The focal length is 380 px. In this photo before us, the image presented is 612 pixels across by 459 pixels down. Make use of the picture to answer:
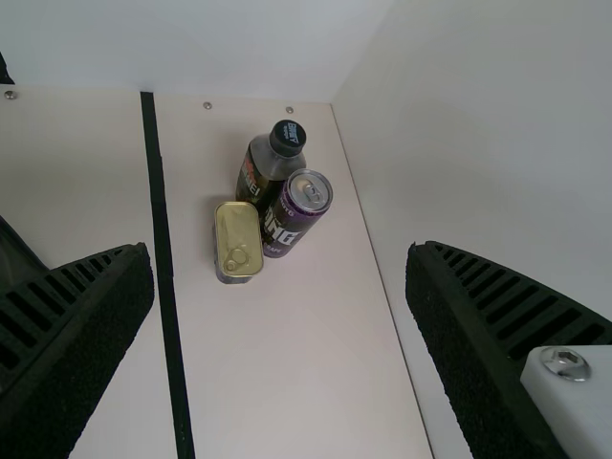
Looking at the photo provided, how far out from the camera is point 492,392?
0.07 metres

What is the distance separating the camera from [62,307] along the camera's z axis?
76 millimetres

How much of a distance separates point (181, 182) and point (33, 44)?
236 millimetres

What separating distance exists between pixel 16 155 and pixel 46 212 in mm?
88

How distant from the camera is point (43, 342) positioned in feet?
0.22

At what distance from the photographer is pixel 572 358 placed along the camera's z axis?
6.3 cm

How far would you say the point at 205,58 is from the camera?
1.758ft

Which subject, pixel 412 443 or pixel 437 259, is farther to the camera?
pixel 412 443

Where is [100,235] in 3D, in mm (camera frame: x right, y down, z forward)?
(-255, 8, 462)

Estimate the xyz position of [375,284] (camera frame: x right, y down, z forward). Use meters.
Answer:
(0.105, 0.085, 0.575)

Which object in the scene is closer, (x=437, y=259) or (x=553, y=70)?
(x=437, y=259)

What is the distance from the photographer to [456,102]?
1.414 feet

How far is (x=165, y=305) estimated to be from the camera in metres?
0.46

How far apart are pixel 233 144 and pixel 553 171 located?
42.5 centimetres

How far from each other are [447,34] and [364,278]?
0.34m

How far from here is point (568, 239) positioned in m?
0.33
